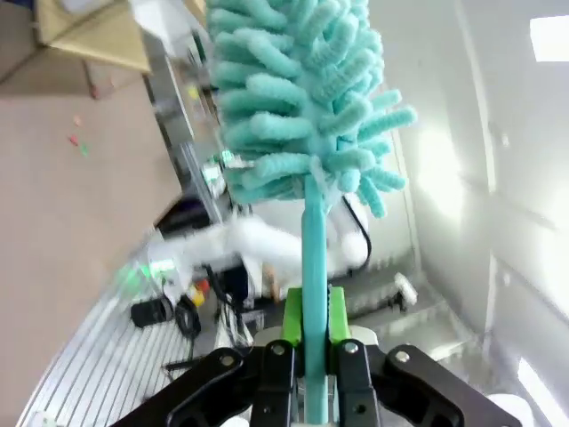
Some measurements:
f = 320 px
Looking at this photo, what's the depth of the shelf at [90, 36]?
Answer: That's 37.5 cm.
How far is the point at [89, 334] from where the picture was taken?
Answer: About 60.2 cm.
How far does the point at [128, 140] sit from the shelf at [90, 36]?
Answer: Around 44.7 cm.
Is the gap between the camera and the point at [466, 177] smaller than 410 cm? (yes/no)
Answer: Yes.
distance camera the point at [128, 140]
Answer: Roughly 79.8 cm.
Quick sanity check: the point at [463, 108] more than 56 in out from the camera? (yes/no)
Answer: Yes.
